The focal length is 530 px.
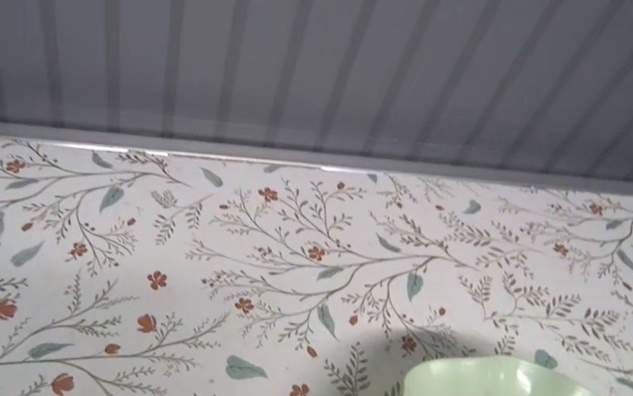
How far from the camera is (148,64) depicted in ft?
1.646

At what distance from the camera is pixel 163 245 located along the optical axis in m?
0.438

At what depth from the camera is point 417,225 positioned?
544mm

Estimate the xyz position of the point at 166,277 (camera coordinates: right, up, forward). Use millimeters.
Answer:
(-125, -62, 418)

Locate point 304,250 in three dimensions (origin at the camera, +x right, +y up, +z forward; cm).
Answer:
(-1.4, -4.6, 48.0)

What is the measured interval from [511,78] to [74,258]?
46.0 centimetres

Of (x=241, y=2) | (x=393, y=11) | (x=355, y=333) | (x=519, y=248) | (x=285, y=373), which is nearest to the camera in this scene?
(x=285, y=373)

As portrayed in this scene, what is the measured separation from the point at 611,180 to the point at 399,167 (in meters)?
0.292

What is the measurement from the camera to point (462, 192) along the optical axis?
598 mm

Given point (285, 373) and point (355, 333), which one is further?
point (355, 333)

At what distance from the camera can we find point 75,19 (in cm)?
45.8

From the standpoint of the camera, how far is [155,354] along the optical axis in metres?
0.370

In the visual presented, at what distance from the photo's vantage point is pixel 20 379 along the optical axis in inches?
12.87

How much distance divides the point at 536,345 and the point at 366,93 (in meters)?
0.273

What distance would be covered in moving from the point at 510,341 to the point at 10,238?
1.409ft

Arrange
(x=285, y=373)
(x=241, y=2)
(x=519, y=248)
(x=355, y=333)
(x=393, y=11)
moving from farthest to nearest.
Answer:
(x=519, y=248)
(x=393, y=11)
(x=241, y=2)
(x=355, y=333)
(x=285, y=373)

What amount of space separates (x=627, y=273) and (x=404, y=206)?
22.7 cm

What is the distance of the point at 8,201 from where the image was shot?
41.9 cm

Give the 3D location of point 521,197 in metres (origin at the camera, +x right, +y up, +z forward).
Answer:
(0.213, -0.003, 0.619)

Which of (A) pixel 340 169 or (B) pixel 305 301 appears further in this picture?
(A) pixel 340 169

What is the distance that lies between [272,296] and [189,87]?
220 mm

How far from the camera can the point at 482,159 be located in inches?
26.24

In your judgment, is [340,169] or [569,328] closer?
[569,328]
